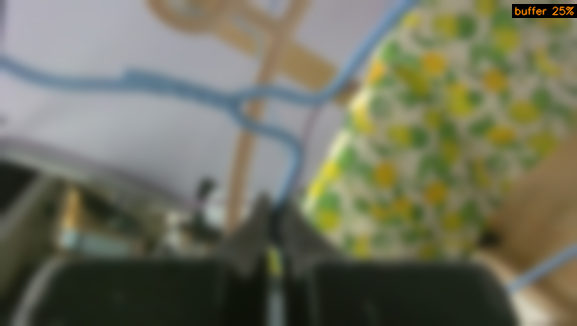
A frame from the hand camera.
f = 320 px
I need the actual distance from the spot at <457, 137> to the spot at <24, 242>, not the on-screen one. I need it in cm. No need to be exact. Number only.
641
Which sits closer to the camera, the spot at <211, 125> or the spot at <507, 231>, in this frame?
spot at <507, 231>
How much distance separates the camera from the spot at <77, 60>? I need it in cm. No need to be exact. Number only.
76
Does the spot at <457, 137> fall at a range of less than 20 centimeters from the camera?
No
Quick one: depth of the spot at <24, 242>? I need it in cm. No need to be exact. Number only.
490
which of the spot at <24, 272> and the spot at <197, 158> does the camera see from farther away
spot at <24, 272>
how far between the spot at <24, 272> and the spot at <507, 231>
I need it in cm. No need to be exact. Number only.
668
